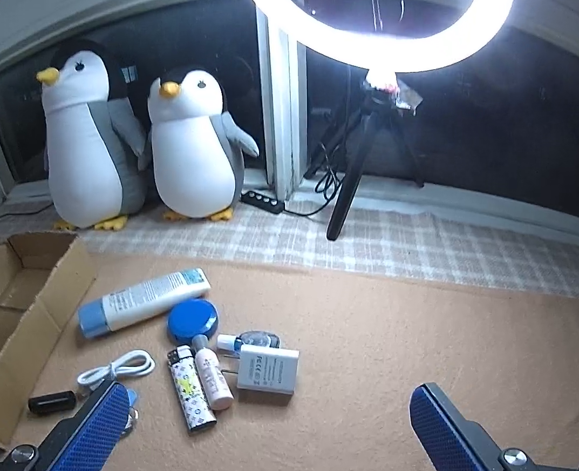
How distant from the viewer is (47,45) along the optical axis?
410 millimetres

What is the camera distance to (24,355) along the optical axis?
22.9cm

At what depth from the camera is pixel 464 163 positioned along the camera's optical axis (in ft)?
1.569

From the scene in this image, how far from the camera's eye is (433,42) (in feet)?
0.858

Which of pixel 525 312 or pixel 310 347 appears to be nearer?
pixel 310 347

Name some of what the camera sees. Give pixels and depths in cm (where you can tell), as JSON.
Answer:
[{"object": "pink bottle", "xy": [214, 379], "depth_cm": 24.5}, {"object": "white tube", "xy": [145, 301], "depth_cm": 30.8}, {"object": "blue round tin", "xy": [192, 320], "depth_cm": 30.3}, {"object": "black stick", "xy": [51, 402], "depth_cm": 21.9}, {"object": "white cable", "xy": [116, 369]}, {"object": "plaid cloth", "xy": [456, 247], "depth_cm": 41.5}]

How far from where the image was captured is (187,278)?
0.339 meters

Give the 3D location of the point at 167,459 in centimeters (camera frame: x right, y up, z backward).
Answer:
(-9.4, -17.2, -20.3)

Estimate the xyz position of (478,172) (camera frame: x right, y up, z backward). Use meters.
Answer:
(0.309, 0.114, -0.479)

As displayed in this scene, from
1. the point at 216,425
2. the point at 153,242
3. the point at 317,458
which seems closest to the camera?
the point at 317,458

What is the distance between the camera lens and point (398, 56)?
293mm

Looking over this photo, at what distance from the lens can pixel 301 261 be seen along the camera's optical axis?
15.44 inches

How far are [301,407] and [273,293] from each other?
0.132m

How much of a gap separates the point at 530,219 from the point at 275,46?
47.9 cm

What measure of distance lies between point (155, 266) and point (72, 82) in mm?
293

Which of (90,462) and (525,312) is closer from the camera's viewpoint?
(90,462)

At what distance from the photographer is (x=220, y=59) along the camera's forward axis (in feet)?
1.439

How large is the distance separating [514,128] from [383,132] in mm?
220
